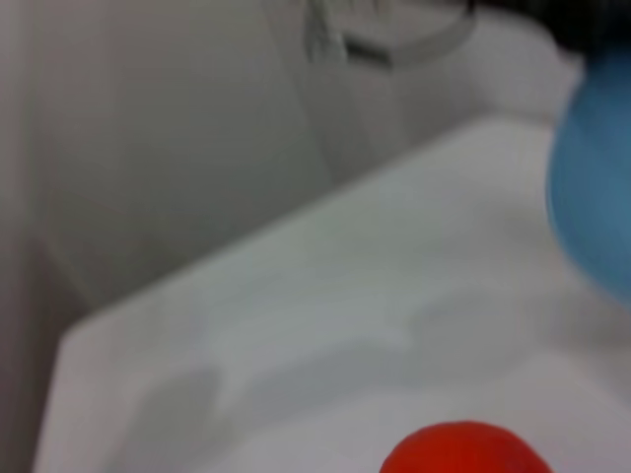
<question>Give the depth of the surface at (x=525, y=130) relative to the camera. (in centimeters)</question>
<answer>Approx. 72.3 cm</answer>
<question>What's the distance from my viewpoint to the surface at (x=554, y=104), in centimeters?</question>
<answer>Approx. 66.0 cm</answer>
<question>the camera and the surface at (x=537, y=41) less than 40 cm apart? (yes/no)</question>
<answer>No</answer>
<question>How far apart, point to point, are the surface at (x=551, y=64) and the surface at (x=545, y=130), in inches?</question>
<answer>Approx. 3.5 in</answer>
